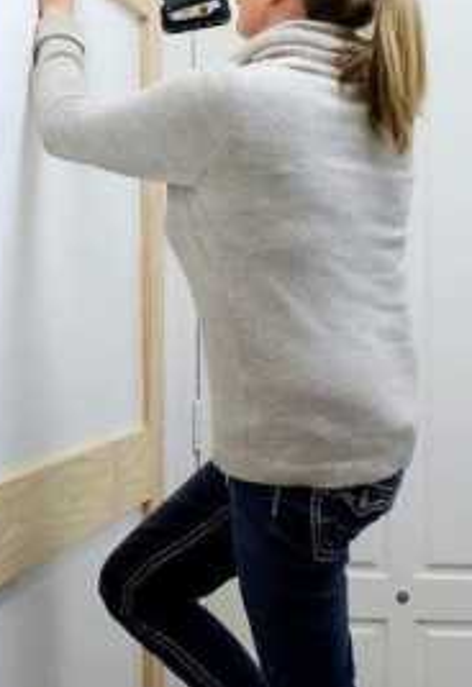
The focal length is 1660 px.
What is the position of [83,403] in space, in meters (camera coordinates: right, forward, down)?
(-0.25, 2.72, 0.10)

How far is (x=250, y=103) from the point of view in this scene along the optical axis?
2095mm

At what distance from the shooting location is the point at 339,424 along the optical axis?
214cm

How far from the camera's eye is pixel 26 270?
7.72 feet

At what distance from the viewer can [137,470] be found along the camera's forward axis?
3078 millimetres

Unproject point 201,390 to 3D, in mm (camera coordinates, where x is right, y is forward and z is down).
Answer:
(-72, 3433, 99)

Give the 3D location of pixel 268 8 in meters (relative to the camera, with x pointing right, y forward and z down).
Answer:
(0.04, 2.32, -0.46)

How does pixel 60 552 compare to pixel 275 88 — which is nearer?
pixel 275 88

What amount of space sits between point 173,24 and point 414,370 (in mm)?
614

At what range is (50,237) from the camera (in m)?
2.48

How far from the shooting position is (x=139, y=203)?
3130 mm

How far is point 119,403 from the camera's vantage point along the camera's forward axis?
3011mm

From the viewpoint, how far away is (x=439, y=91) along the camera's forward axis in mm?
3383

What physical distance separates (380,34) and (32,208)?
1.84 ft

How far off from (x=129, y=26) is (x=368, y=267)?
1.05m

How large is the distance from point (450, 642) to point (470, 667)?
0.07 meters

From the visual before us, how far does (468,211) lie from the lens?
338 centimetres

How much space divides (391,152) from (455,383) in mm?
1234

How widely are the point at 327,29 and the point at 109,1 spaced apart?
775mm
